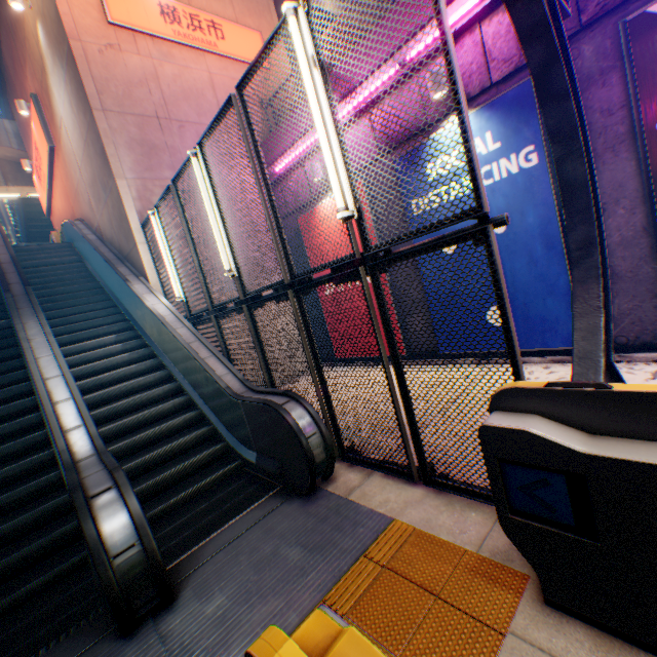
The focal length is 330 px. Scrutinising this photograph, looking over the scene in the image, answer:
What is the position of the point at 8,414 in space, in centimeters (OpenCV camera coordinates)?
(-507, 136, 521)

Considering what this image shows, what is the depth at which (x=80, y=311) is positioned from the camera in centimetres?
788

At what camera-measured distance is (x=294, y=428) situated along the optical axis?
372cm

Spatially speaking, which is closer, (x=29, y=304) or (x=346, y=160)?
(x=346, y=160)

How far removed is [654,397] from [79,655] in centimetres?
436

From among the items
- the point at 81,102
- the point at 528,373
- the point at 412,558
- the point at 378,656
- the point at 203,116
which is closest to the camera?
the point at 378,656

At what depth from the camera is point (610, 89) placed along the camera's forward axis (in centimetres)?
452

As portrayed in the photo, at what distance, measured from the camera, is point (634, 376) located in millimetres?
4605

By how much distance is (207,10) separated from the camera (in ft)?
30.6

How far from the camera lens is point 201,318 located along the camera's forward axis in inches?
257

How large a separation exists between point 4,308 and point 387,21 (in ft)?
33.7

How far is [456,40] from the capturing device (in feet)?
18.5

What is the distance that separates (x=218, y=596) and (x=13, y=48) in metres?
18.2

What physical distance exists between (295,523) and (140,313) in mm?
5756

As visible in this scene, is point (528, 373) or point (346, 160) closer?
point (346, 160)

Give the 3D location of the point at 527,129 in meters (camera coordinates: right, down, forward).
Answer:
(3.13, -3.13, 5.18)

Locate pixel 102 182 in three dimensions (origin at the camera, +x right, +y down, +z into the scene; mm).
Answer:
(-5712, -3691, 8289)

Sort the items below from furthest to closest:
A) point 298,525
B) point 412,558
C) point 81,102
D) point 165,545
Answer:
point 81,102 > point 165,545 > point 298,525 > point 412,558

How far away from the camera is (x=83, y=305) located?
795 centimetres

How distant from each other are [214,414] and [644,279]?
690 cm

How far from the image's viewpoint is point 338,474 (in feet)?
13.8

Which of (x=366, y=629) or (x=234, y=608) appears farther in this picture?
(x=234, y=608)

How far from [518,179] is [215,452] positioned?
6641mm
